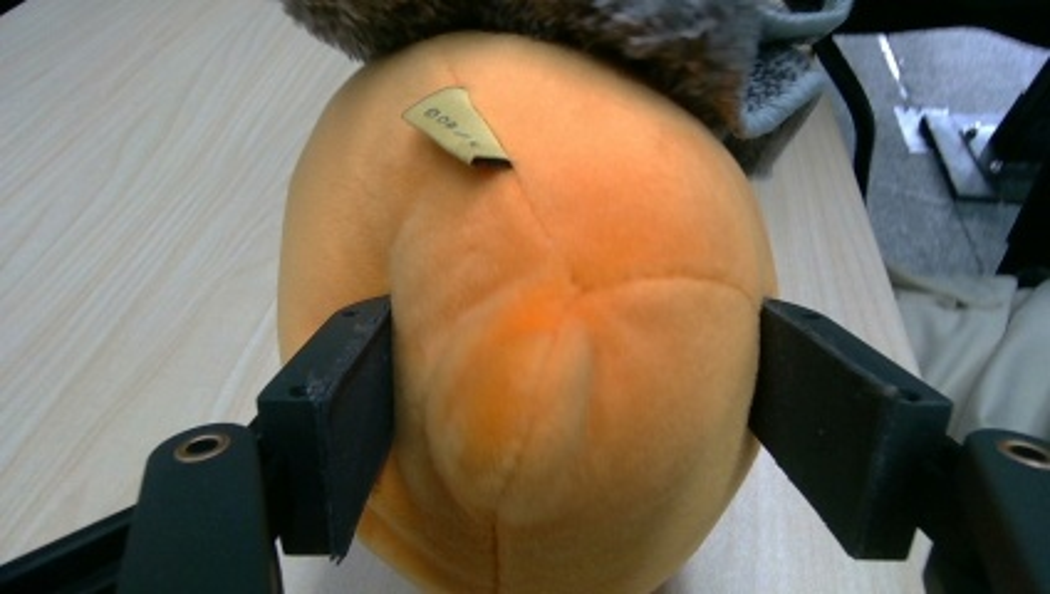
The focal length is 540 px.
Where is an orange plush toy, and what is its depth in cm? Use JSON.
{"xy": [523, 196], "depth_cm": 7.6}
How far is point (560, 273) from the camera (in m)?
0.075
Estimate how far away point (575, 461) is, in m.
0.071
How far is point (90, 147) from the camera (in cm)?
29.4
